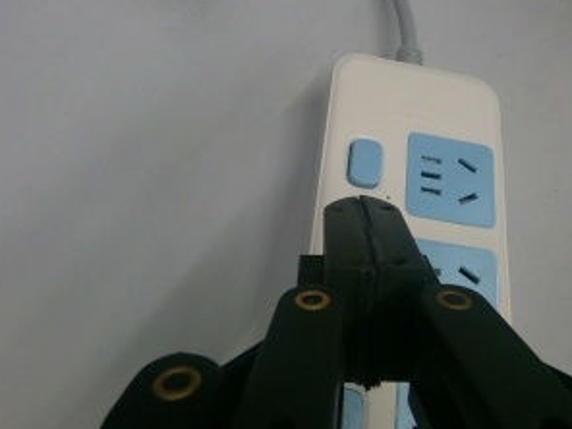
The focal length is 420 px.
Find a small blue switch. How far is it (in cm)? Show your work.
Position in the image: (366, 149)
Edges: (348, 164), (381, 164)
Apparent size = 381 - 348 = 33 px
Real size ≈ 1.2 cm
Depth = focal length · real size / apparent size = 420 · 1.2 / 33 = 15.3 cm
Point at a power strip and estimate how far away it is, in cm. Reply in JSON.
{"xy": [410, 149], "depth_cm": 15.5}
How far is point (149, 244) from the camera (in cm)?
15.7
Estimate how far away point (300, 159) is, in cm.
17.9
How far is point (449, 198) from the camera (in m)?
0.15
